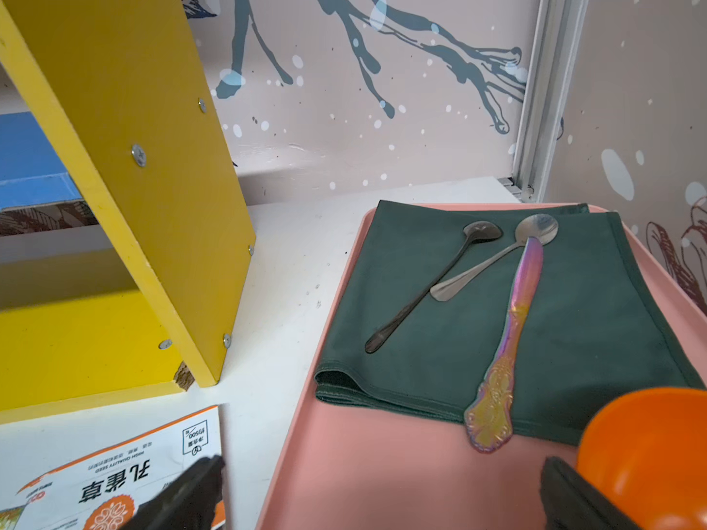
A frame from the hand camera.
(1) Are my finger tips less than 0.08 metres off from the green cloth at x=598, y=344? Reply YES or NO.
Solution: NO.
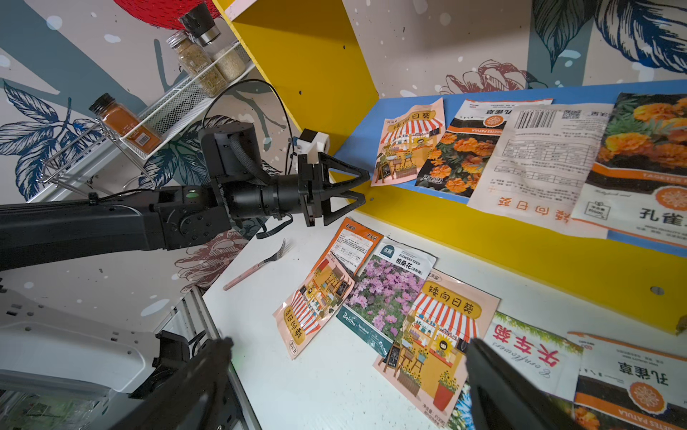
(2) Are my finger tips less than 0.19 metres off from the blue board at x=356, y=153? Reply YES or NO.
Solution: NO.
